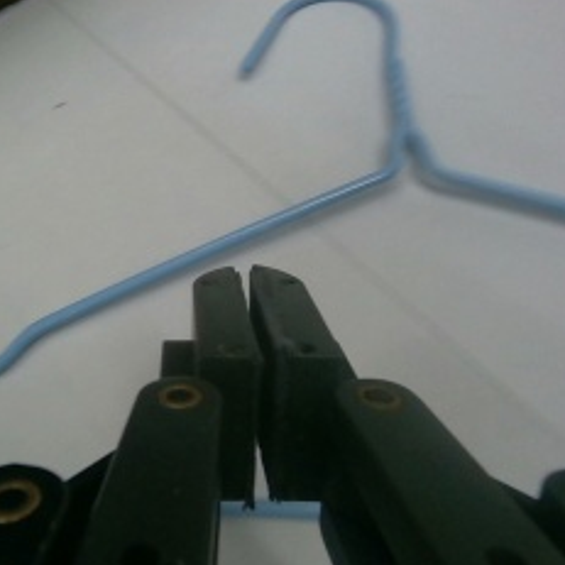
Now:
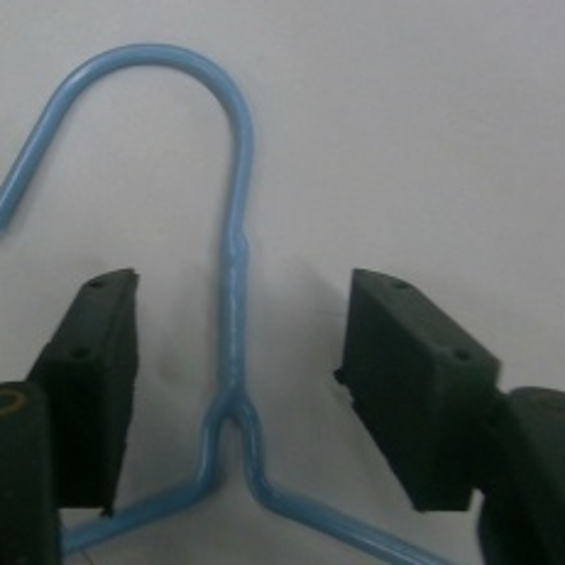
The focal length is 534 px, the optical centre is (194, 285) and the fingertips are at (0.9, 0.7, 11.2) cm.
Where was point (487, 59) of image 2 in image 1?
out of view
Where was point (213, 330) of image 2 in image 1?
[385, 86]
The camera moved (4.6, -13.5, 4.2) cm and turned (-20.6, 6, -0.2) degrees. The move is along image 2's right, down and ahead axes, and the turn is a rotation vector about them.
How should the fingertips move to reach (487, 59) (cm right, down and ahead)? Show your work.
Match in image 1: out of view, so can't triangulate
Depth by eye: about 11.9 cm
Right of the camera = (x - centre x) * depth / focal length = (487 - 194) * 11.9 / 534 = 6.5 cm
Down from the camera = (y - centre y) * depth / focal length = (59 - 285) * 11.9 / 534 = -5.0 cm
From the fingertips = (right, down, depth) - fingertips = (6.5, -5.0, 11.9) - (0.9, 0.7, 11.2) = (5.6, -5.7, 0.7) cm
If I closed now, would that point be between the fingertips? no
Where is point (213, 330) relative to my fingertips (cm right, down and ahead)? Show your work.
Match in image 1: (385, 86)
Lens distortion: small
Without the rotation = (385, 86) rotated by (20.6, -6, 0.2) degrees = (361, -165)
Shift in y = -165 - 330 = -495 px
Pixels from centre = -165 - 285 = -450 px
Depth = (focal length * move down - pixels from centre * move ahead) / shift = (534 * (-13.5) - (-450) * 4.2) / (-495) = (-7209 - (-1890)) / (-495) = -5319 / (-495) = 10.7 cm
Right of the camera = (x - centre x) * depth / focal length = (213 - 194) * 10.7 / 534 = 0.4 cm
Down from the camera = (y - centre y) * depth / focal length = (330 - 285) * 10.7 / 534 = 0.9 cm
From the fingertips = (right, down, depth) - fingertips = (0.4, 0.9, 10.7) - (0.9, 0.7, 11.2) = (-0.5, 0.2, -0.5) cm
If I closed now, would that point be between the fingertips? yes
